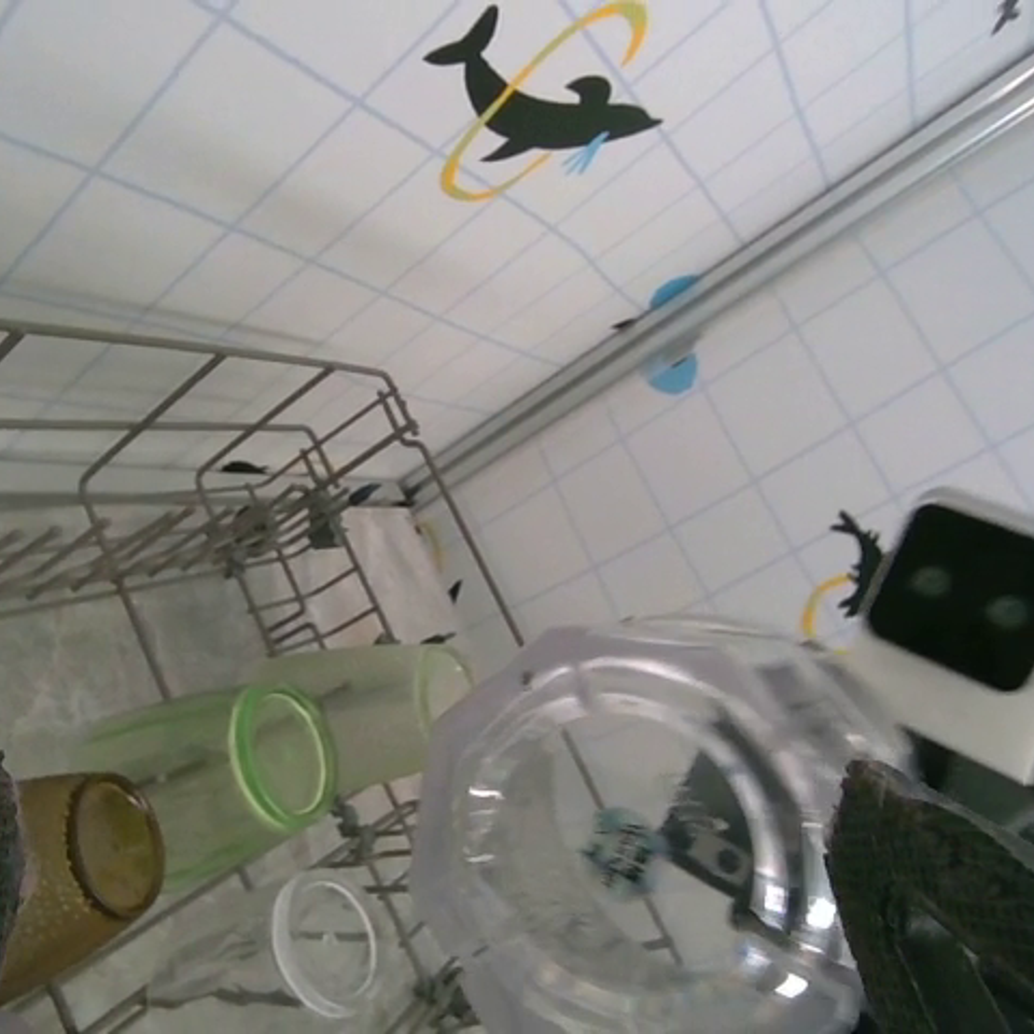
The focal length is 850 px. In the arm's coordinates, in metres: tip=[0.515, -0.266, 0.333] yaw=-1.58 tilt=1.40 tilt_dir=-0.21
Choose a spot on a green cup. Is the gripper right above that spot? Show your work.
Green cup: at (281, 755)
Spot straight below the gripper: left of the picture
Offset right in the picture ~ 0.123 m
Offset up in the picture ~ 0.144 m
Picture right, in the arm's axes = (cos(yaw), sin(yaw)) = (cos(-1.58), sin(-1.58)) = (-0.009, -1.000)
Picture up, in the arm's axes = (-sin(yaw), cos(yaw)) = (1.000, -0.009)
Move = offset right * picture right + offset up * picture up = 0.123 * (-0.009, -1.000) + 0.144 * (1.000, -0.009) = (0.143, -0.124) m
Goal = tip + move = (0.515, -0.266) + (0.143, -0.124) = (0.658, -0.390) m
Length of the move = sqrt(0.143**2 + (-0.124)**2) = 0.189 m
Lined up (within 0.02 m)? 0.189 >= 0.02, so no
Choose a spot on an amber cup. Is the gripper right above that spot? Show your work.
Amber cup: at (87, 849)
Spot straight below the gripper: left of the picture
Offset right in the picture ~ 0.052 m
Offset up in the picture ~ 0.077 m
Picture right, in the arm's axes = (cos(yaw), sin(yaw)) = (cos(-1.58), sin(-1.58)) = (-0.009, -1.000)
Picture up, in the arm's axes = (-sin(yaw), cos(yaw)) = (1.000, -0.009)
Move = offset right * picture right + offset up * picture up = 0.052 * (-0.009, -1.000) + 0.077 * (1.000, -0.009) = (0.077, -0.053) m
Goal = tip + move = (0.515, -0.266) + (0.077, -0.053) = (0.592, -0.319) m
Length of the move = sqrt(0.077**2 + (-0.053)**2) = 0.093 m
Lined up (within 0.02 m)? 0.093 >= 0.02, so no
